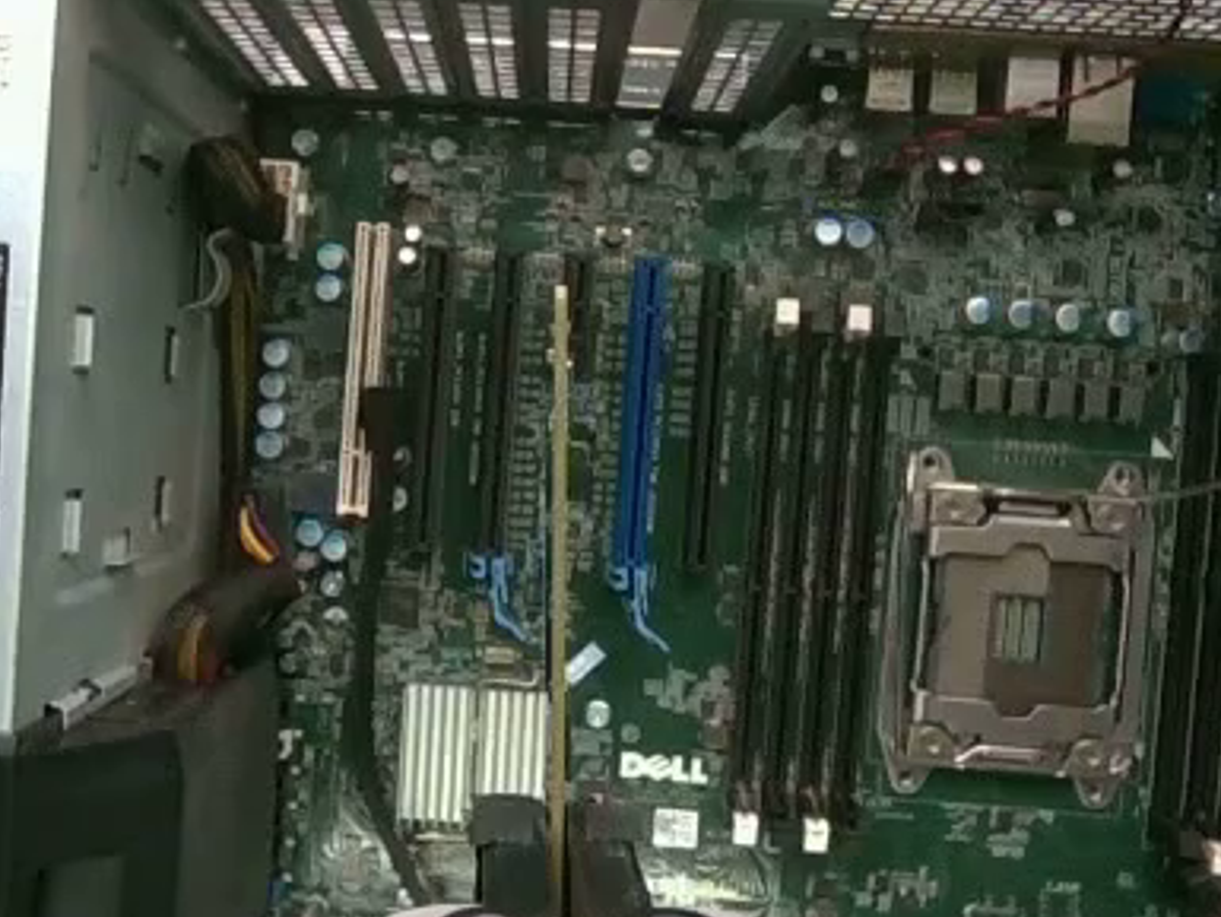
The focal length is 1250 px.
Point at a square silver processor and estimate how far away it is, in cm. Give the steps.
Location: (1019, 585)
Edge pixels: (1005, 771), (1029, 493)
Size in pixels = √((1029 - 1005)² + (771 - 493)²) = 279 px
Real size ≈ 8.2 cm
Depth = focal length · real size / size in pixels = 1250 · 8.2 / 279 = 36.7 cm
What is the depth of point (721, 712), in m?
0.372
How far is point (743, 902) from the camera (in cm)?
37.2
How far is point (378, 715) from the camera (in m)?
0.376
